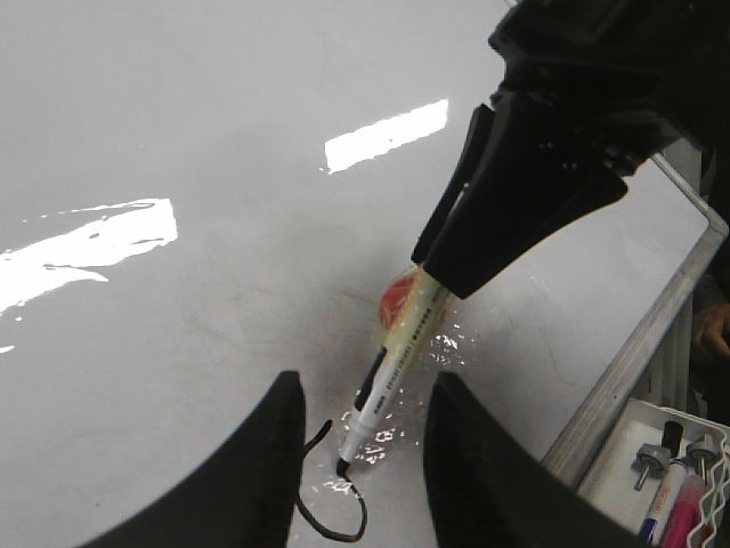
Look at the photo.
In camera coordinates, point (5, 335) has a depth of 204 millimeters.
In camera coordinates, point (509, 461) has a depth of 81 millimeters.
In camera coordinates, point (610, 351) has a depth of 384 millimeters.
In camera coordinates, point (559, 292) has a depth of 391 millimeters.
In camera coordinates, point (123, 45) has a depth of 306 millimeters.
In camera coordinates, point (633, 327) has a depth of 413 millimeters.
